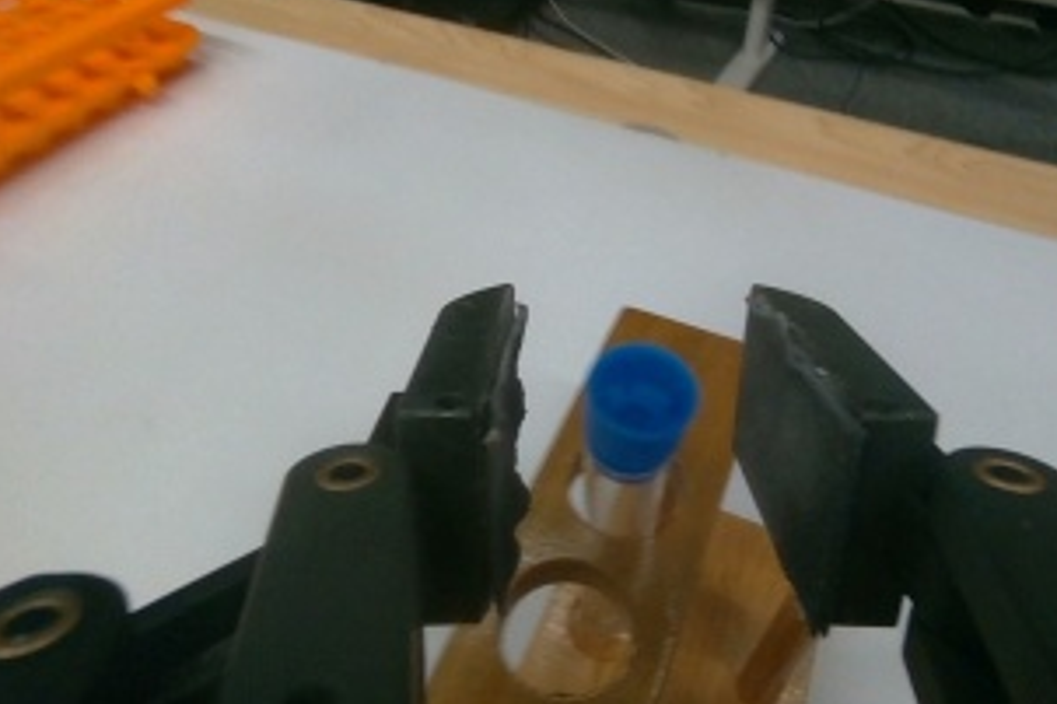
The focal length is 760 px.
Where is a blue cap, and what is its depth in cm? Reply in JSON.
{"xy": [642, 383], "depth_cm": 11.0}
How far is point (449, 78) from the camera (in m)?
0.457
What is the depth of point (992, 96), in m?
1.604
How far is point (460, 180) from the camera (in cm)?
35.4
